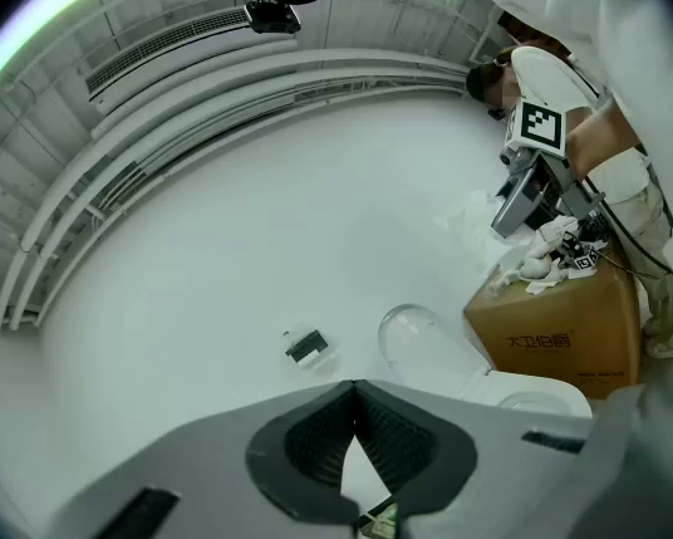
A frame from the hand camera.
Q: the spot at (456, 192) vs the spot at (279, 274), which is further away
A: spot at (456, 192)
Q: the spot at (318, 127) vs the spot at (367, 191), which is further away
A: spot at (318, 127)
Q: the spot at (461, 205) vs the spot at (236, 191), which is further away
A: spot at (461, 205)
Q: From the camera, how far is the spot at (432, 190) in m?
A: 1.27
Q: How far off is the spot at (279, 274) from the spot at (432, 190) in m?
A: 1.22
